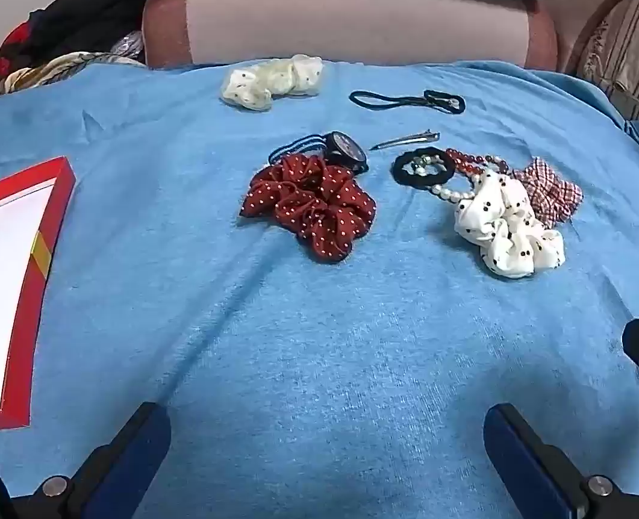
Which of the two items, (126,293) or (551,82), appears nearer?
(126,293)

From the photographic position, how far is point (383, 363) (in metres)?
0.20

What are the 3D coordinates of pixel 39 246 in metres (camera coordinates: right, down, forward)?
(-0.219, -0.017, 0.230)

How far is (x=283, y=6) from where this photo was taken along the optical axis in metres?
0.51

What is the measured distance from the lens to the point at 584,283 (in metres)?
0.24

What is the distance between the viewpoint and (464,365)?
203 millimetres

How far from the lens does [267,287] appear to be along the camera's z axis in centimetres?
23.8

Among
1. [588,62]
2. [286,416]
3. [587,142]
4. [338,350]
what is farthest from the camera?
[588,62]

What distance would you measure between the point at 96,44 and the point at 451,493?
33.09 inches

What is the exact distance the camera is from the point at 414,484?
157 mm

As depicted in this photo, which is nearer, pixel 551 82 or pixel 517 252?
pixel 517 252

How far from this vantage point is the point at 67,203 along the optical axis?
296mm

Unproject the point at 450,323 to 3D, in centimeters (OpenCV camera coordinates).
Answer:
(8.4, 4.0, 22.3)

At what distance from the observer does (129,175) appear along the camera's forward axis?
320 mm

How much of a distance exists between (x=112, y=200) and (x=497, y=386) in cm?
33.7

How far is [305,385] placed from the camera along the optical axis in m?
0.19

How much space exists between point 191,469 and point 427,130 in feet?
1.25

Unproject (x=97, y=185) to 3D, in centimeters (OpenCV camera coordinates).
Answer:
(-21.9, -7.9, 31.5)

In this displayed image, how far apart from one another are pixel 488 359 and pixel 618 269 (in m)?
0.18

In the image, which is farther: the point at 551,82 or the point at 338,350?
the point at 551,82

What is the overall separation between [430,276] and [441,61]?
1.716 feet

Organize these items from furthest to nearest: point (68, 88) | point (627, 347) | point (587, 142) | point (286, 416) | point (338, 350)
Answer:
1. point (68, 88)
2. point (587, 142)
3. point (338, 350)
4. point (286, 416)
5. point (627, 347)

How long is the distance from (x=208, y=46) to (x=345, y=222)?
0.51m
